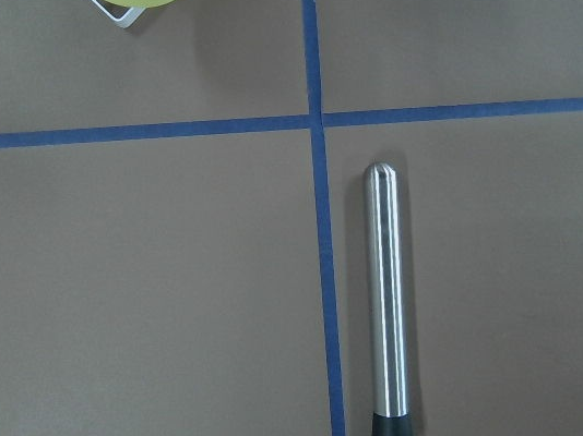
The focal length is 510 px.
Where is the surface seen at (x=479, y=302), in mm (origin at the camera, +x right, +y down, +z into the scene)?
(138, 62, 370)

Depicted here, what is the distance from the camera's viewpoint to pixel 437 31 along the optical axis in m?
0.36

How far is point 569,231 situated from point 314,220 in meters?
0.19

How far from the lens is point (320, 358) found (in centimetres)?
36.7

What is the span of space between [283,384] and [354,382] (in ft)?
0.17

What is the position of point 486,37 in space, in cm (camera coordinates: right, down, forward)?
(14.0, -13.0, 36.2)

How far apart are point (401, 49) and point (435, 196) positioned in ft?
0.35

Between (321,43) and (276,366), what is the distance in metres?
0.23

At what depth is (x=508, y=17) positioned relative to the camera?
36.2 centimetres

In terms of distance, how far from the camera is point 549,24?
0.36 m

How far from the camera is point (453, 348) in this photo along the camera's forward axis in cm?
37.1

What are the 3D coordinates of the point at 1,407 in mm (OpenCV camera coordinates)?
(-204, 134, 360)

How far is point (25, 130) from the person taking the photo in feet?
1.16

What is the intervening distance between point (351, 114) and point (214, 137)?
9.8 centimetres

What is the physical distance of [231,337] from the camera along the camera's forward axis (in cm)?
36.4

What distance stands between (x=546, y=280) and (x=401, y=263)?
111 millimetres

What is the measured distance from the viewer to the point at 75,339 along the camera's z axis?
14.19 inches

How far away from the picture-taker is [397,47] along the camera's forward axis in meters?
0.36
